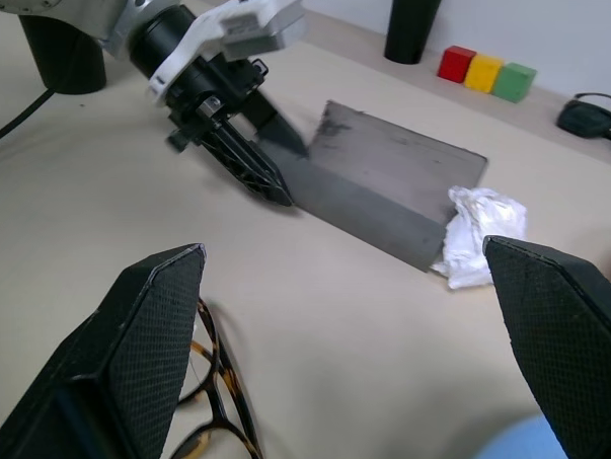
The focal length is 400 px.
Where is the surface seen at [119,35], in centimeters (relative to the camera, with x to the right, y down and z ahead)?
(-12.4, -12.9, 26.7)

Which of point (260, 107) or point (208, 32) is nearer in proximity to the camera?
point (208, 32)

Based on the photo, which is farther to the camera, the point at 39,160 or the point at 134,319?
the point at 39,160

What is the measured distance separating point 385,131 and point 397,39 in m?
0.352

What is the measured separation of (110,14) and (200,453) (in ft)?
0.862

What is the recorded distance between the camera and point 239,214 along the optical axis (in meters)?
0.294

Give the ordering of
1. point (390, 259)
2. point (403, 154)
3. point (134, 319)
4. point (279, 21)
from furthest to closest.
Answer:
point (403, 154) → point (390, 259) → point (279, 21) → point (134, 319)

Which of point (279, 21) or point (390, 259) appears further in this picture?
point (390, 259)

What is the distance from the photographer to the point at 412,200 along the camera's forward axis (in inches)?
13.39

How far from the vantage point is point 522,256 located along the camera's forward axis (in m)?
0.084

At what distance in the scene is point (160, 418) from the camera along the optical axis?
71mm

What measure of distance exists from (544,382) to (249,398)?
5.76 inches

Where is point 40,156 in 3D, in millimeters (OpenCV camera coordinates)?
(-210, -58, 316)

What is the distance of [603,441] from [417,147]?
0.980 feet

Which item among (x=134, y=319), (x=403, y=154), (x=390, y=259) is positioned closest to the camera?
(x=134, y=319)

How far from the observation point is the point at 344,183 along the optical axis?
28.4 centimetres

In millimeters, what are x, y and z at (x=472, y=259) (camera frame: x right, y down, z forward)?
(115, 21, 276)

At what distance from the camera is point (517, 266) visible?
0.086 meters

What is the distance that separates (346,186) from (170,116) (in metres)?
0.132

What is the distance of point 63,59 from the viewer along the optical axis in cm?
37.7

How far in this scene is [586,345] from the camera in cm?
6.5

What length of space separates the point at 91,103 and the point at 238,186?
0.195 m

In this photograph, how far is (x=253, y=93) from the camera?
311 millimetres
